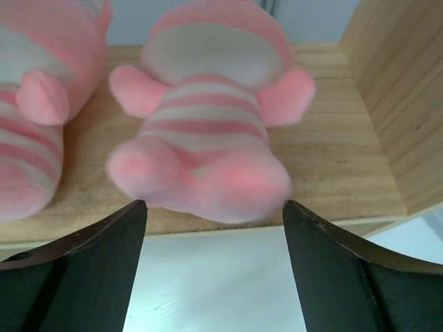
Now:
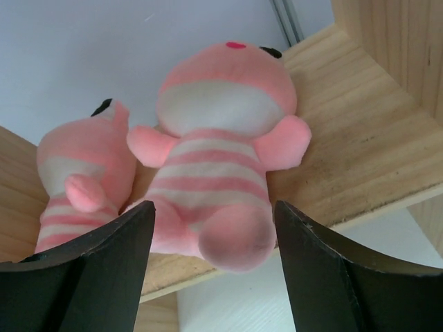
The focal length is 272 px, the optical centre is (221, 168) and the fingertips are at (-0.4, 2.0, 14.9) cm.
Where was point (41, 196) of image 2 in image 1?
out of view
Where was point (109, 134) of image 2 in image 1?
[92, 36]
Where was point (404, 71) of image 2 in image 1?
[387, 121]
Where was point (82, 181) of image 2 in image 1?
[54, 85]
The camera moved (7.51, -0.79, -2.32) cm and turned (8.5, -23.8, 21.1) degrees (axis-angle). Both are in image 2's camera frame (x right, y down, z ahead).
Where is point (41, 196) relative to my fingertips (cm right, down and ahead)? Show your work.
In image 1: out of view, so can't triangulate
Depth by eye: about 31.1 cm
Right of the camera: about -20.9 cm
Down from the camera: about 3.2 cm
From the fingertips = (right, down, depth) - fingertips = (-20.9, 3.2, 31.1) - (-0.4, 2.0, 14.9) = (-20.5, 1.2, 16.2) cm
Is that point where the fingertips would close? no
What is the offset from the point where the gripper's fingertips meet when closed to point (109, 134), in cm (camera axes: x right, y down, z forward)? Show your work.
In image 1: (92, 36)
Lens distortion: small
With the camera's turn undone = (92, 36) rotated by (-8.5, 23.8, -21.1) degrees = (189, 121)
Parallax in x = 189 - 109 = 80 px
Pixels from centre = 189 - 221 = -32 px
Depth = (focal length * move right - pixels from centre * move ahead) / parallax = (272 * 7.51 - (-32) * (-2.32)) / 80 = (2042.72 - 74.24) / 80 = 1968.48 / 80 = 24.6 cm
Right of the camera = (x - centre x) * depth / focal length = (109 - 221) * 24.6 / 272 = -10.1 cm
Down from the camera = (y - centre y) * depth / focal length = (134 - 168) * 24.6 / 272 = -3.1 cm
From the fingertips = (right, down, depth) - fingertips = (-10.1, -3.1, 24.6) - (-0.4, 2.0, 14.9) = (-9.7, -5.1, 9.7) cm
Is that point where the fingertips would close? no
